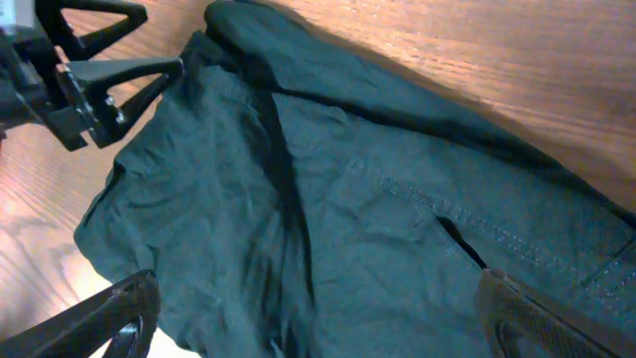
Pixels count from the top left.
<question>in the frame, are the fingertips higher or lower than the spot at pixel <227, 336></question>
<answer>In the frame, the fingertips appear higher than the spot at pixel <227, 336>.</answer>
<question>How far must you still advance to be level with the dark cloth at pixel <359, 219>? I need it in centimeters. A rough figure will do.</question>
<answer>Only counting the approach direction, the dark cloth at pixel <359, 219> is forward of the fingertip plane by 15 cm.</answer>
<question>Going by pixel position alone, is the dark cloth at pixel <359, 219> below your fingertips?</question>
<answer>No.</answer>
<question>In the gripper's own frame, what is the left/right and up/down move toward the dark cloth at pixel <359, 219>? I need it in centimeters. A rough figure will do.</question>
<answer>The alignment correction needed for the dark cloth at pixel <359, 219> in gripper coordinates is 3 cm right and 7 cm down.</answer>
